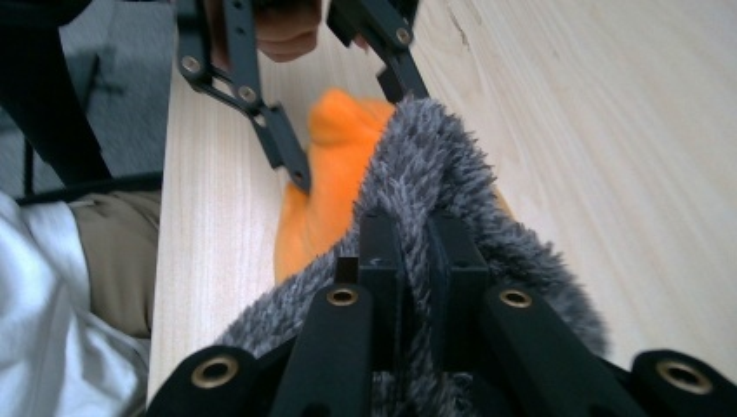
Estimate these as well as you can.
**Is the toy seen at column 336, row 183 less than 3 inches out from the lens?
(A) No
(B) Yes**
A

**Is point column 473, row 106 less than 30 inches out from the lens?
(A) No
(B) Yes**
B

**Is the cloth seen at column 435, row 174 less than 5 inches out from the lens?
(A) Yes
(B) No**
A

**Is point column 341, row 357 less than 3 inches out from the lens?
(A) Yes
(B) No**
A

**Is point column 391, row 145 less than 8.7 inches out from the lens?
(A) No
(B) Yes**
B

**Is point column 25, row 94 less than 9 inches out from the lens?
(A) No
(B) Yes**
A

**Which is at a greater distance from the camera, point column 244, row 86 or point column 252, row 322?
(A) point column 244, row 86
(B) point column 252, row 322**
A

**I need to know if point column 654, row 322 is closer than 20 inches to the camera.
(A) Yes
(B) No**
A

